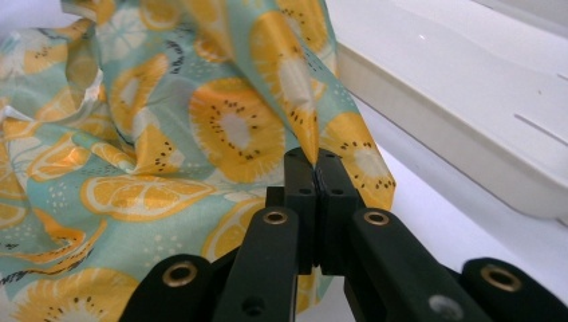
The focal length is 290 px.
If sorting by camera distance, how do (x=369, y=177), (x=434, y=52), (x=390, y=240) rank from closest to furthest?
1. (x=390, y=240)
2. (x=369, y=177)
3. (x=434, y=52)

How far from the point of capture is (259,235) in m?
0.065

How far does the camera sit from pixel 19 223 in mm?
146

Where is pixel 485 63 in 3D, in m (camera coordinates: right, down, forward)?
(0.164, -0.078, 0.234)

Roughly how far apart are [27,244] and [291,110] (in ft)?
0.460

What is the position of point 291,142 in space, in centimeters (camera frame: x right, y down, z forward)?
(0.4, -0.9, 13.9)

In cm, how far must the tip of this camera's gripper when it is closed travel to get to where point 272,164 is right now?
4.0

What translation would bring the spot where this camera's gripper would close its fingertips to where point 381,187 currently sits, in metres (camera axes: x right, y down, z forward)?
(0.031, 0.004, 0.007)

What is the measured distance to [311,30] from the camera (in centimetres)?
17.0

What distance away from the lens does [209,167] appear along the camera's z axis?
162 millimetres

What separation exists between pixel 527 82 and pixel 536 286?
0.759 ft

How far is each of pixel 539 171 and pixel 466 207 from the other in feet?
0.134

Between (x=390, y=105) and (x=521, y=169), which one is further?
(x=390, y=105)

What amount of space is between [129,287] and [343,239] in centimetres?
8.5

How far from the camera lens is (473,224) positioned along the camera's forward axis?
16.2 centimetres

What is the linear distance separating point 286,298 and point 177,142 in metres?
0.130

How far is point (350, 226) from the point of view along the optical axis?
0.237 ft

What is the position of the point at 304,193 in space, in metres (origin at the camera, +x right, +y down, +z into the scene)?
(0.006, 0.009, 0.083)

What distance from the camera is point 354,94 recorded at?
0.727 feet

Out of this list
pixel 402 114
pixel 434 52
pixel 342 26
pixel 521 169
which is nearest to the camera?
pixel 521 169

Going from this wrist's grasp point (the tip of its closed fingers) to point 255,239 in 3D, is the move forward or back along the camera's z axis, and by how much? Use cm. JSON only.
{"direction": "back", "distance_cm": 4.9}

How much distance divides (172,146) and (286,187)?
10.0 centimetres

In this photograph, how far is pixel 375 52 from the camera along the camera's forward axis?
0.248 metres

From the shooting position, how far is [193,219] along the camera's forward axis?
0.122 metres

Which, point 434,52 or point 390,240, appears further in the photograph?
point 434,52

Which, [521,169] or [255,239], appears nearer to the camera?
[255,239]

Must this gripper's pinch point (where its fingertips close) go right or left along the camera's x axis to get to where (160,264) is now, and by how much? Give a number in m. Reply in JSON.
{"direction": "left", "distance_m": 0.034}
